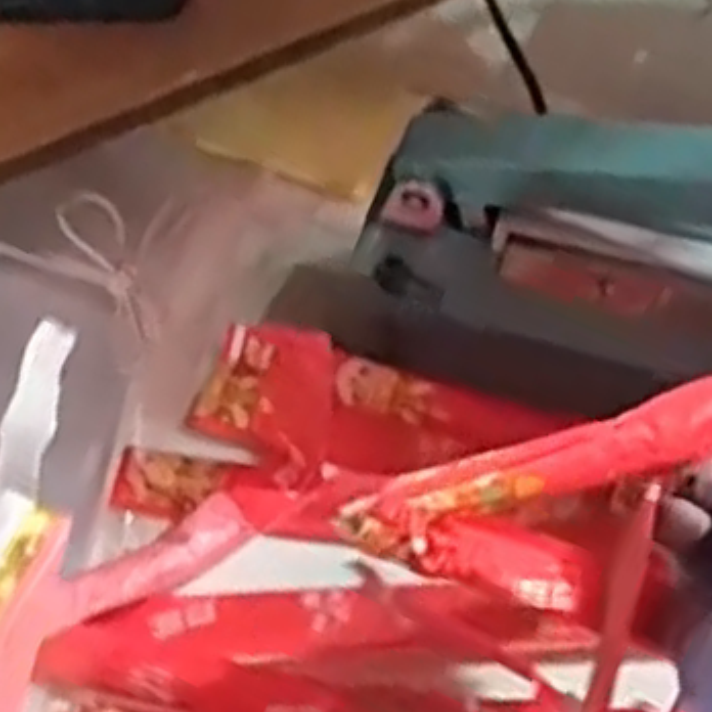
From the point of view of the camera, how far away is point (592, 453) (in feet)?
1.245

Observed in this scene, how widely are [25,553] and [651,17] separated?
0.389 metres

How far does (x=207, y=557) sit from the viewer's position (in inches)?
20.12

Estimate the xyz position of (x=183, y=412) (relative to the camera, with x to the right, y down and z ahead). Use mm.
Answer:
(-77, 25, 572)

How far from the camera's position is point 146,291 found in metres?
0.579

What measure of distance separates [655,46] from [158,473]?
0.292m

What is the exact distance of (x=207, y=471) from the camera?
537 millimetres

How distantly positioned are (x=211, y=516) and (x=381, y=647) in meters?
0.086

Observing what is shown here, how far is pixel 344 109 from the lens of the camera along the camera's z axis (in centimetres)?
65.5

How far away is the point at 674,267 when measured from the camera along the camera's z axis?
20.21 inches

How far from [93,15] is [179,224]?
14.4 centimetres

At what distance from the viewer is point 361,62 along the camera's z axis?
2.169 ft

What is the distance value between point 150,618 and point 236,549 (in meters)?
0.044

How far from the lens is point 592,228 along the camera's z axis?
511 mm

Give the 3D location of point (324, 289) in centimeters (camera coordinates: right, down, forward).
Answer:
(-1.5, -3.0, 60.2)

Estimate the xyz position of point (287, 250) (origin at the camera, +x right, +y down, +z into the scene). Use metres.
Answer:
(-0.033, -0.049, 0.615)

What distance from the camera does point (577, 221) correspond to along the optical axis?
510mm
